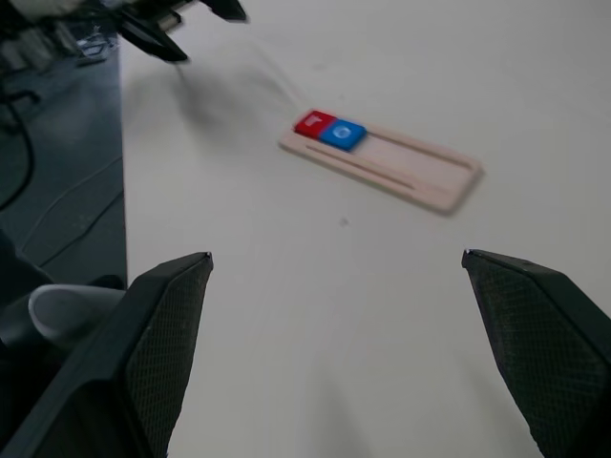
Question: Please report the distance between the lens and point (396, 128).
Answer: 322 millimetres

Question: Let me know the depth of point (67, 15).
Answer: 360 millimetres

Question: By how much does the camera's distance to point (399, 156) exceed its distance to point (496, 334)?
Answer: 214 millimetres

Question: Report the depth value at point (141, 290).
Answer: 72 millimetres

Question: Quick one: point (446, 154) or point (159, 311), which is farther out from the camera?
Answer: point (446, 154)

